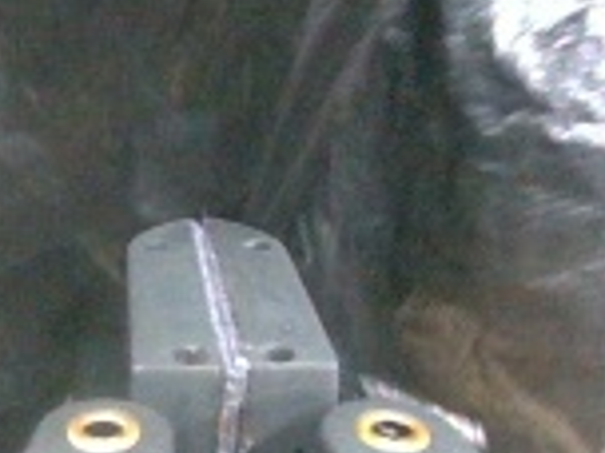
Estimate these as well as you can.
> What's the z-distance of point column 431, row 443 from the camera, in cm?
7.2
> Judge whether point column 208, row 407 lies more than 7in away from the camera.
no
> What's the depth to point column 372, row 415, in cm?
7.4
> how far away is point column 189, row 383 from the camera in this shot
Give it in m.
0.079
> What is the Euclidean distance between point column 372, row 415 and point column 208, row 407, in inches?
0.6
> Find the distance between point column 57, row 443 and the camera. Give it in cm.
6.6
